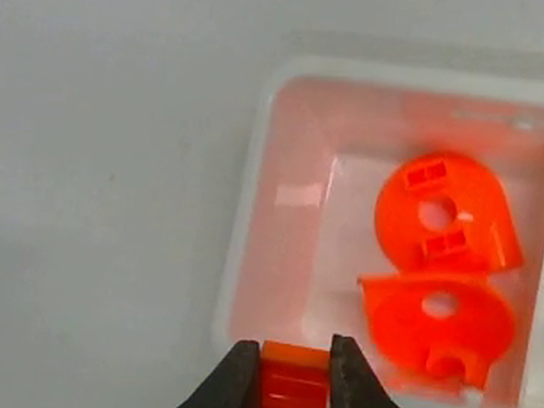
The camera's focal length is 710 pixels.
> depth of the surface at (118, 41)
0.305 m
> between the surface at (400, 18) and the small orange-red lego seen at (293, 392) which is further from camera
the surface at (400, 18)
> Need depth of the surface at (428, 293) from the camera.
0.230 m
> From where this photo was taken, how far away is the surface at (332, 367)?
0.122 m
> How far does the camera sit from the surface at (222, 66)?
0.290 m
> how far away is the surface at (534, 159) from the camera in this shot
0.228 m
